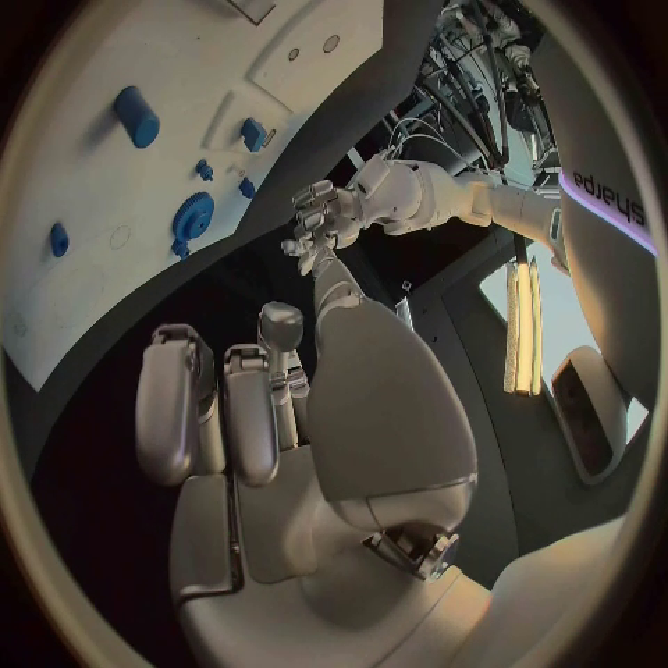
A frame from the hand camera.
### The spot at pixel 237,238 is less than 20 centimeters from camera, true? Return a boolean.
False

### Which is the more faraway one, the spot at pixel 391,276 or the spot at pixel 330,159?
The spot at pixel 391,276

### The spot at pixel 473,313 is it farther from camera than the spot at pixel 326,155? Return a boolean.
True

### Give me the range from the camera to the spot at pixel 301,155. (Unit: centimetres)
32.1 centimeters

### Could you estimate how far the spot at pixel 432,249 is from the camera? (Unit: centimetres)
255.3 centimeters

